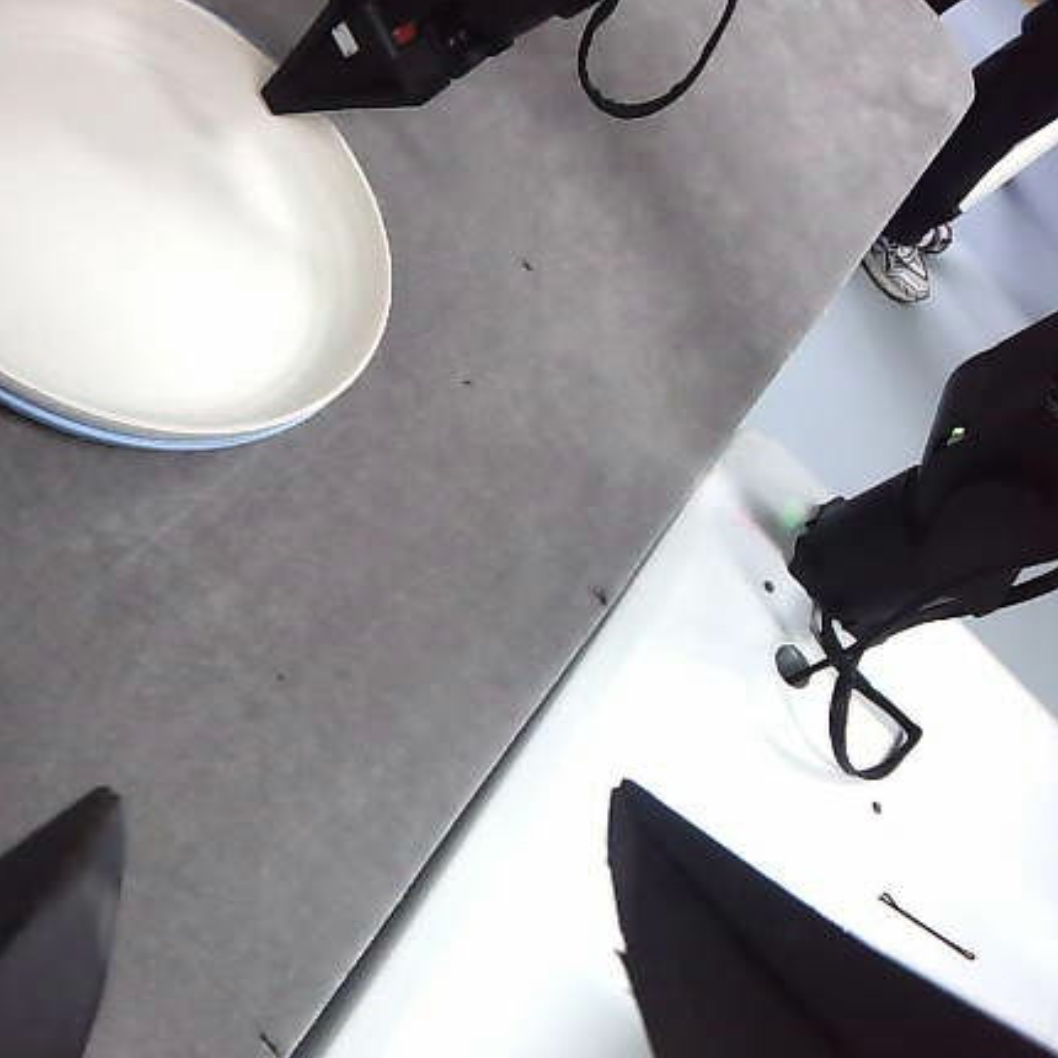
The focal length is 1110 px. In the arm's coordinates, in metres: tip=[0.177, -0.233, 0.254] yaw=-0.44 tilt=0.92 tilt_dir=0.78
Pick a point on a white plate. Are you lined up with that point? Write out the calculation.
White plate: at (151, 257)
Spot straight below the gripper: (31, 1016)
Gap right in the picture ≈ 0.006 m
Gap up in the picture ≈ 0.262 m
Picture right, in the arm's axes = (cos(yaw), sin(yaw)) = (cos(-0.44), sin(-0.44)) = (0.905, -0.426)
Picture up, in the arm's axes = (-sin(yaw), cos(yaw)) = (0.426, 0.905)
Move = gap right · picture right + gap up · picture up = 0.006 · (0.905, -0.426) + 0.262 · (0.426, 0.905) = (0.117, 0.235) m
Goal = tip + move = (0.177, -0.233) + (0.117, 0.235) = (0.294, 0.002) m
Distance to move = √(0.117² + 0.235²) = 0.263 m
Lined up (within 0.02 m)? 0.263 ≥ 0.02, so no
